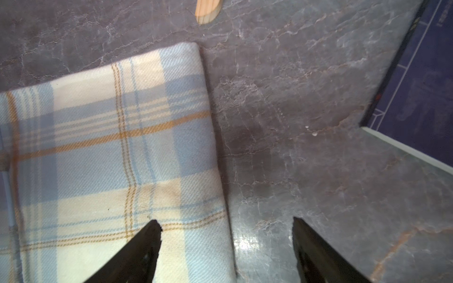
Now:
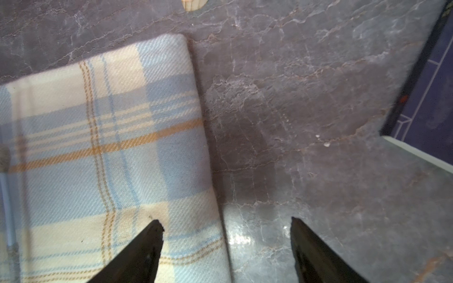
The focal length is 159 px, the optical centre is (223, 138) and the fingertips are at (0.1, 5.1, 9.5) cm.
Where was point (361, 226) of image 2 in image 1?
[344, 203]
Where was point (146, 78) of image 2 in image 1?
[165, 77]
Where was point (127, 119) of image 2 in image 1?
[149, 110]
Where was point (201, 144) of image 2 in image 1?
[209, 131]
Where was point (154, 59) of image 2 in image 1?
[172, 62]
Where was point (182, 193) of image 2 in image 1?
[193, 170]
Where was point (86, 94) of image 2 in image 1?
[116, 89]
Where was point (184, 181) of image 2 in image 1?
[194, 160]
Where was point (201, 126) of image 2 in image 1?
[209, 116]
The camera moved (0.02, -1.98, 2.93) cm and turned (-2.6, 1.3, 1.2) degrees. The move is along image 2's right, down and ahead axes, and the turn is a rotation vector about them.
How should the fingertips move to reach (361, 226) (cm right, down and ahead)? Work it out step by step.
Same point in image 1: (344, 203)
Lens distortion: small
Corrected for the turn = (344, 203) rotated by (2.6, -1.3, -1.2) degrees = (338, 191)
Shift in y = 191 - 226 = -35 px
Pixels from centre = 191 - 138 = 53 px
Depth = (focal length * move down - pixels from centre * move ahead) / shift = (159 * (-1.98) - 53 * 2.93) / (-35) = (-314.82 - 155.29) / (-35) = -470.11 / (-35) = 13.4 cm
Right of the camera: about 11.6 cm
Down from the camera: about 6.9 cm
From the fingertips = (right, down, depth) - fingertips = (11.6, 6.9, 13.4) - (0.1, 5.1, 9.5) = (11.5, 1.8, 3.9) cm
Between the fingers? no
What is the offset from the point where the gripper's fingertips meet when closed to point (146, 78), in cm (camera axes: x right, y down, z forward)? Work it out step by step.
Same point in image 1: (165, 77)
Lens distortion: small
Corrected for the turn = (165, 77) rotated by (2.6, -1.3, -1.2) degrees = (158, 69)
Shift in x = 158 - 146 = 12 px
Pixels from centre = 158 - 223 = -65 px
Depth = (focal length * move right - pixels from centre * move ahead) / shift = (159 * 0.02 - (-65) * 2.93) / 12 = (3.18 - (-190.45)) / 12 = 193.63 / 12 = 16.1 cm
Right of the camera: about -7.9 cm
Down from the camera: about -5.7 cm
From the fingertips = (right, down, depth) - fingertips = (-7.9, -5.7, 16.1) - (0.1, 5.1, 9.5) = (-8.0, -10.8, 6.6) cm
Between the fingers? no
